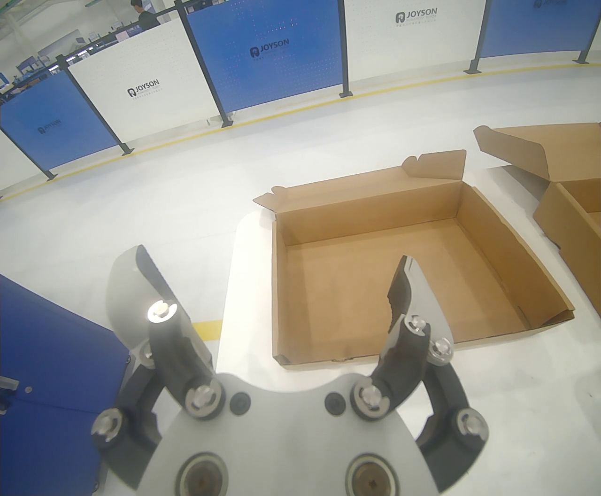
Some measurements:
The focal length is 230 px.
(1) For this photo, is the surface at 200,251 or the surface at 350,329 closer to the camera? Use a full sentence.
Solution: Looking at the surface at 200,251 and the surface at 350,329, the camera sits closer to the surface at 350,329.
(2) How far is the surface at 291,77 from me, looking through this camera (m)? Use a full sentence.
Solution: The surface at 291,77 appears at a camera distance of 2.56 metres.
(3) How far is the surface at 66,156 from the surface at 515,82 (m)? Use a full sentence.
Solution: The Euclidean distance from the surface at 66,156 to the surface at 515,82 measures 6.05 metres.
(4) I need to know: is the surface at 515,82 nearer the camera than the surface at 123,163 is?
Solution: yes
